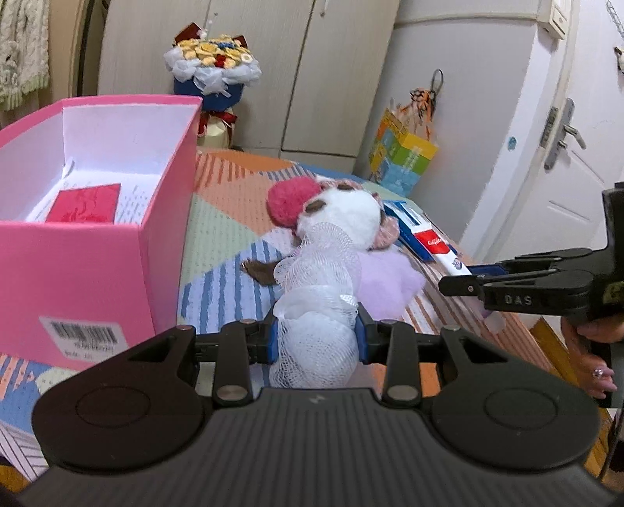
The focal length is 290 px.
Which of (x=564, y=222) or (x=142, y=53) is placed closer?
(x=142, y=53)

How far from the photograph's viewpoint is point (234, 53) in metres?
0.622

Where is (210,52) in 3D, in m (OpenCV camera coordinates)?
(-0.260, -0.466, 0.580)

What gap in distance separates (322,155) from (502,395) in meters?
1.170

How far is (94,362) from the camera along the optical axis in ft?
0.388

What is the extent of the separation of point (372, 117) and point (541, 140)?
0.716m

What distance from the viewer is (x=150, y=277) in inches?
4.08

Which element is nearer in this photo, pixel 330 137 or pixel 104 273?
pixel 104 273

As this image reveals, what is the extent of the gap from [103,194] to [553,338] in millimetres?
1804

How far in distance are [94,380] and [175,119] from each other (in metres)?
0.330

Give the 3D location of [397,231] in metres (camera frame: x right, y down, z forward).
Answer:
(0.097, -0.010, 0.333)

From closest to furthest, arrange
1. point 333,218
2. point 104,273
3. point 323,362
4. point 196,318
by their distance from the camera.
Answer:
1. point 104,273
2. point 323,362
3. point 196,318
4. point 333,218

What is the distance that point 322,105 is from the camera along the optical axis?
3.359ft

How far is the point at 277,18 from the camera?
2.513 feet

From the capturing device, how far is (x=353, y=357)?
11.6cm

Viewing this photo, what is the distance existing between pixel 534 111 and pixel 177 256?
808 millimetres

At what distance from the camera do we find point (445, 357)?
3.14 inches

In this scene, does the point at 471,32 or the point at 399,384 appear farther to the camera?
the point at 471,32

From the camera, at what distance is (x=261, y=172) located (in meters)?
0.444

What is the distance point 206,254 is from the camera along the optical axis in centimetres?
25.1

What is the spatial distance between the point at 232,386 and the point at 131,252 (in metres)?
0.060

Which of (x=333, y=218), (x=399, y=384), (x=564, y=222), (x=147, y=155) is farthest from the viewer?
(x=564, y=222)

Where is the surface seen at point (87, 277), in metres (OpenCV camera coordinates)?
(-0.087, 0.014, 0.086)
